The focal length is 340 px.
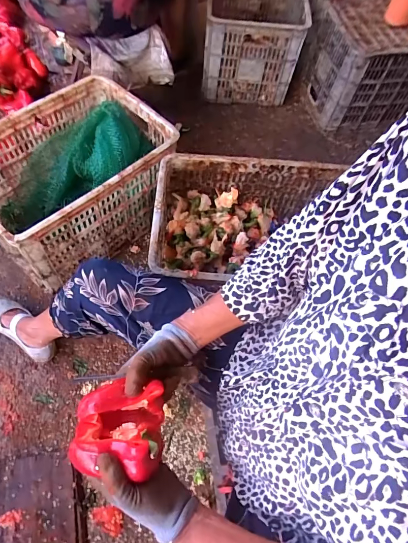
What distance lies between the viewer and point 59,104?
3.220 feet

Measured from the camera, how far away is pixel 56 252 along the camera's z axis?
2.787 feet

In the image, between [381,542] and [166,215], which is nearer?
[381,542]

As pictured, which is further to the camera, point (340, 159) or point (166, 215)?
point (340, 159)

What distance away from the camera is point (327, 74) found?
1.33 m

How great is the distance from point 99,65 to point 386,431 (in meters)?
1.18

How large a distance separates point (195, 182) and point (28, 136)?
18.86 inches

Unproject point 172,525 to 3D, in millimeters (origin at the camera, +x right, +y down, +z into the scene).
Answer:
(-35, 286, 357)

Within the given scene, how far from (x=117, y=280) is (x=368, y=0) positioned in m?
1.44

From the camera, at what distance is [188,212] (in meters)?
0.94

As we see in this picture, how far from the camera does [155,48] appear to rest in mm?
1162

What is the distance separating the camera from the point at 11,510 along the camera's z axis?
662 millimetres

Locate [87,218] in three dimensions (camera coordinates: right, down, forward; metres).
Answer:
(-0.292, -0.129, 0.856)

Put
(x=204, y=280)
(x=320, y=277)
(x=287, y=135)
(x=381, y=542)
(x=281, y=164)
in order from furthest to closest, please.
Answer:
(x=287, y=135) → (x=281, y=164) → (x=204, y=280) → (x=320, y=277) → (x=381, y=542)

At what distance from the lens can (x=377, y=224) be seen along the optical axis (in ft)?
0.90

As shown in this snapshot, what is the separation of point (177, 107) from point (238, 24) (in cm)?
34.6

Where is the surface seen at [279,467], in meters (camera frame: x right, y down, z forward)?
(0.086, 0.226, 0.377)

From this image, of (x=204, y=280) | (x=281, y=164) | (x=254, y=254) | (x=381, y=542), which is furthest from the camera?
(x=281, y=164)

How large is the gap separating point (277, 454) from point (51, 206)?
93.8 cm

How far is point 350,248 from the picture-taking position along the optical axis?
0.30 meters

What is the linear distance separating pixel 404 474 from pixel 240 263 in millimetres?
715

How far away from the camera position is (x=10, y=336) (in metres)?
0.84

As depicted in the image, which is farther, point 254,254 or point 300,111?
point 300,111
